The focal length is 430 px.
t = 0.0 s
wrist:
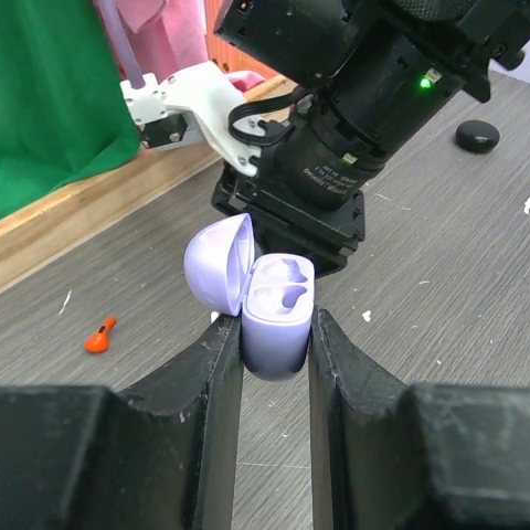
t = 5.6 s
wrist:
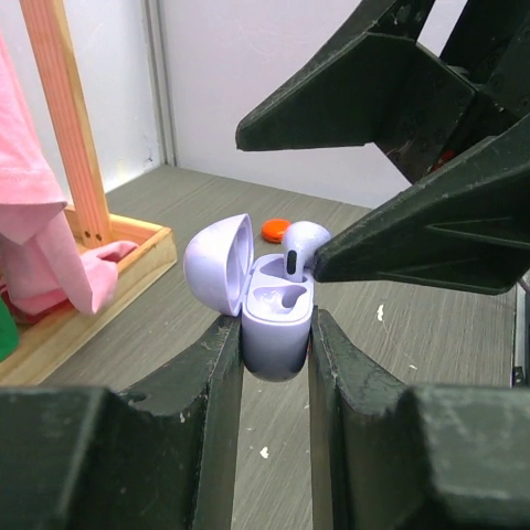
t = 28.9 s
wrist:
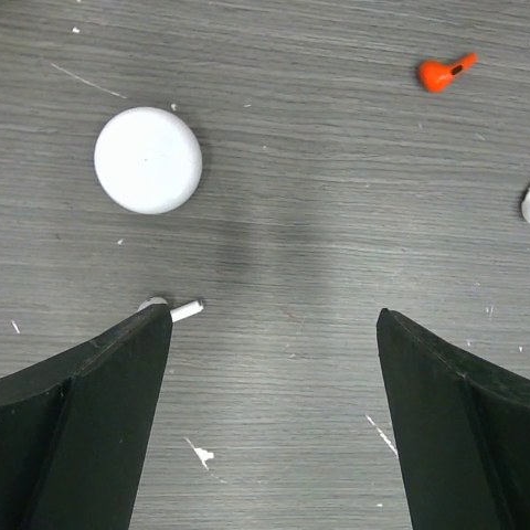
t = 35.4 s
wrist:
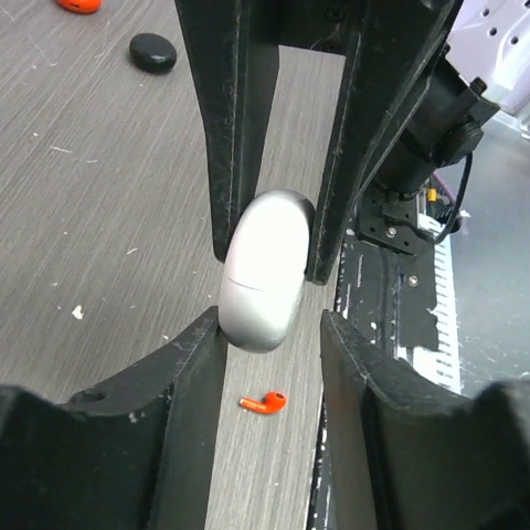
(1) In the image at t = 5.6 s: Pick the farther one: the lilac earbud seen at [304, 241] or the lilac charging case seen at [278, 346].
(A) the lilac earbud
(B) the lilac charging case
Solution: (A) the lilac earbud
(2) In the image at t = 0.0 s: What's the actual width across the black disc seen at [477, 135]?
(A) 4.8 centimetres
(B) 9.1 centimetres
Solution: (A) 4.8 centimetres
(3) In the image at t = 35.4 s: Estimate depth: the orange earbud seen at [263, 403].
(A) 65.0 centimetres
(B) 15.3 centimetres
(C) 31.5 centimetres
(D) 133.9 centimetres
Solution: (C) 31.5 centimetres
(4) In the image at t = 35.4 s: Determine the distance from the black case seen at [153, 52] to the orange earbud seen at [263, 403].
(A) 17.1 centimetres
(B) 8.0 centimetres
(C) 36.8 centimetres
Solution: (C) 36.8 centimetres
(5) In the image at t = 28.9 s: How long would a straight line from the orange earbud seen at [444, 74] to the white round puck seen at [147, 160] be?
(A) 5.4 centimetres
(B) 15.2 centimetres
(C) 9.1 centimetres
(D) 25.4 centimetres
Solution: (B) 15.2 centimetres
